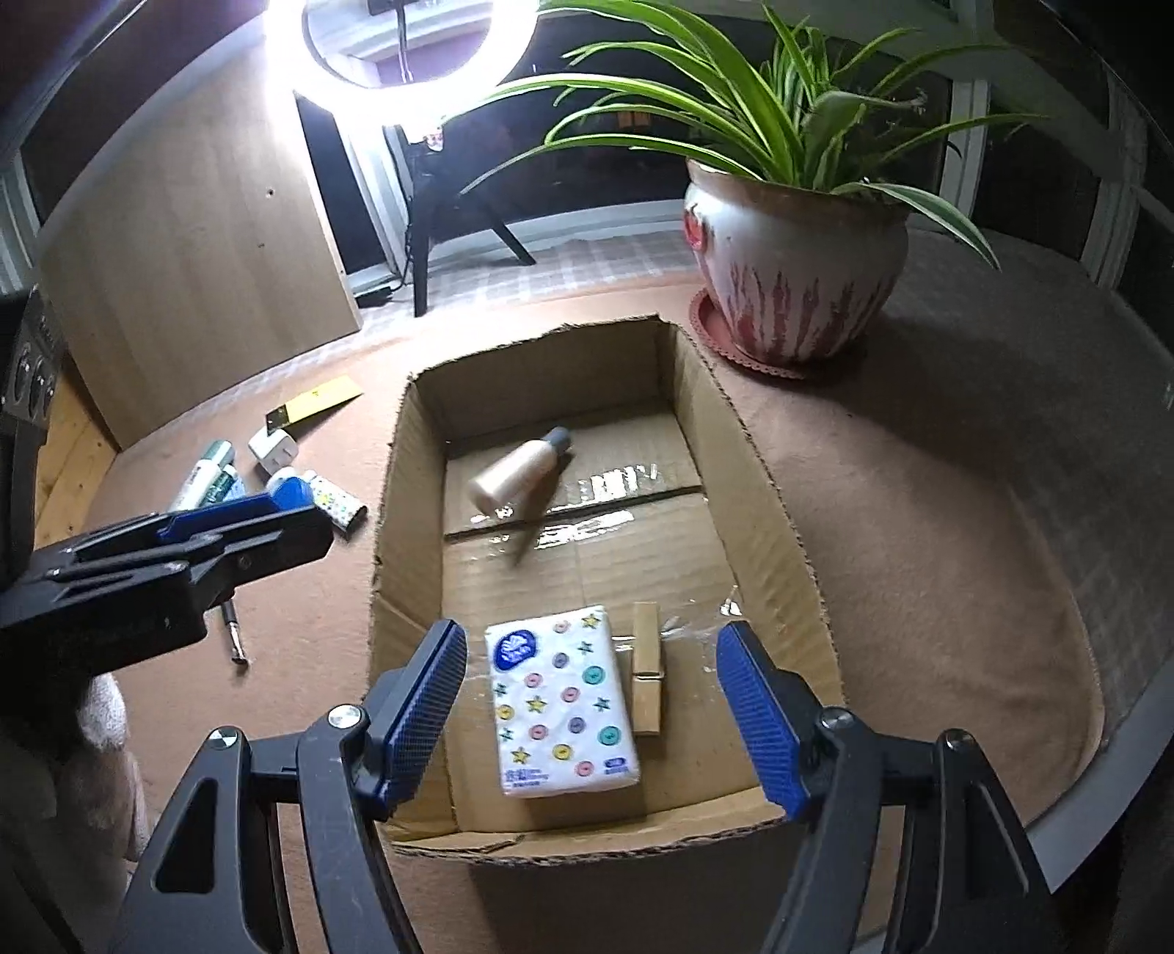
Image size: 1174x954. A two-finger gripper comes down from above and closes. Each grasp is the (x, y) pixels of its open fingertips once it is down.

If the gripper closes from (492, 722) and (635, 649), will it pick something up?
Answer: Yes

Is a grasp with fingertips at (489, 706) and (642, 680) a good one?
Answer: Yes

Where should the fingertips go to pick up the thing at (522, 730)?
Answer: [[488, 752], [649, 674]]

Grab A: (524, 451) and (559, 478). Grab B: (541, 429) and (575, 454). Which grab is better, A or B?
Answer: A

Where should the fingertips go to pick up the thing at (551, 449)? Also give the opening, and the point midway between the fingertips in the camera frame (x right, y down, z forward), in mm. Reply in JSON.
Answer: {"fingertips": [[502, 555], [515, 437]], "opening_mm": 87, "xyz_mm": [-47, -12, 265]}

